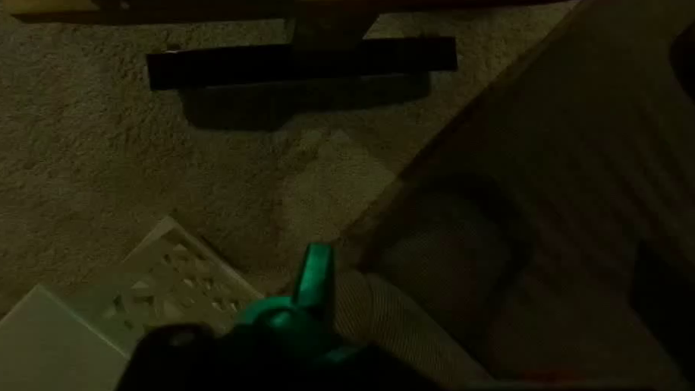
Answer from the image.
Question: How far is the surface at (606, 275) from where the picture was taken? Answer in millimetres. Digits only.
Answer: 927

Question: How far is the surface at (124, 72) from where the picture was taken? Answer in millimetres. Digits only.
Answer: 1204

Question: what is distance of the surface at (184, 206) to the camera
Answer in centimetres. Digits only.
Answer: 124.0

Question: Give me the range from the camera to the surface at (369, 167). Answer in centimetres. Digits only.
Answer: 127.4

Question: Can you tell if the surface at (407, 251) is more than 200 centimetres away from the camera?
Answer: no

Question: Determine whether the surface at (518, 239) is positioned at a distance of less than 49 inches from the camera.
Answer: yes

